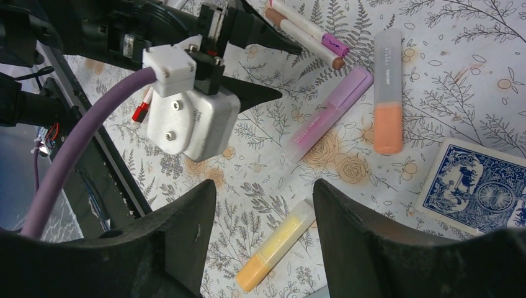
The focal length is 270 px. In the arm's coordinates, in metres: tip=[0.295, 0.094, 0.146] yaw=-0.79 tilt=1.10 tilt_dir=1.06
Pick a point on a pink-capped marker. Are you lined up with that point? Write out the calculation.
Pink-capped marker: pixel (349, 90)
Going straight down, the gripper lands at: (333, 189)
Offset right in the picture: about 0.026 m
Offset up in the picture: about 0.094 m
Picture right, in the arm's axes = (cos(yaw), sin(yaw)) = (cos(-0.79), sin(-0.79)) = (0.704, -0.710)
Picture up, in the arm's axes = (-sin(yaw), cos(yaw)) = (0.710, 0.704)
Move = offset right * picture right + offset up * picture up = 0.026 * (0.704, -0.710) + 0.094 * (0.710, 0.704) = (0.085, 0.048) m
Goal = tip + move = (0.295, 0.094) + (0.085, 0.048) = (0.380, 0.142) m
Length of the move = sqrt(0.085^2 + 0.048^2) = 0.098 m
Lined up (within 0.02 m)? 0.098 >= 0.02, so no
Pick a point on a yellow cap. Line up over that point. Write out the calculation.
Yellow cap: pixel (254, 270)
Going straight down, the gripper lands at: (333, 189)
Offset right in the picture: about -0.083 m
Offset up in the picture: about -0.085 m
Picture right, in the arm's axes = (cos(yaw), sin(yaw)) = (cos(-0.79), sin(-0.79)) = (0.704, -0.710)
Picture up, in the arm's axes = (-sin(yaw), cos(yaw)) = (0.710, 0.704)
Move = offset right * picture right + offset up * picture up = -0.083 * (0.704, -0.710) + (-0.085) * (0.710, 0.704) = (-0.119, -0.001) m
Goal = tip + move = (0.295, 0.094) + (-0.119, -0.001) = (0.176, 0.093) m
Length of the move = sqrt((-0.119)^2 + (-0.001)^2) = 0.119 m
Lined up to begin with (within 0.02 m)? 0.119 >= 0.02, so no
